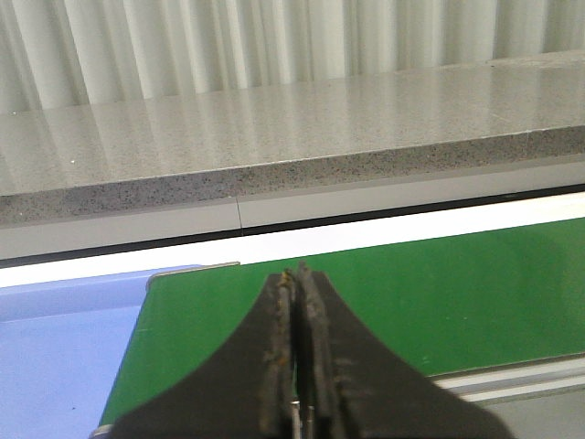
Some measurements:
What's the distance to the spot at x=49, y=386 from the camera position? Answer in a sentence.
Looking through the camera, the spot at x=49, y=386 is about 0.355 meters away.
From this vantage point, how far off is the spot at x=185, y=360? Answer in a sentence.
The distance from the camera to the spot at x=185, y=360 is 0.286 meters.
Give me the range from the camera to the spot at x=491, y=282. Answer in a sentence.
Looking through the camera, the spot at x=491, y=282 is about 0.326 meters away.
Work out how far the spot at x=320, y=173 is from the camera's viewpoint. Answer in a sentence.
The spot at x=320, y=173 sits 0.559 meters from the camera.
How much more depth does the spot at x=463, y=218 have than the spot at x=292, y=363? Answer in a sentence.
The difference in camera distance, the spot at x=463, y=218 minus the spot at x=292, y=363, is 0.446 meters.
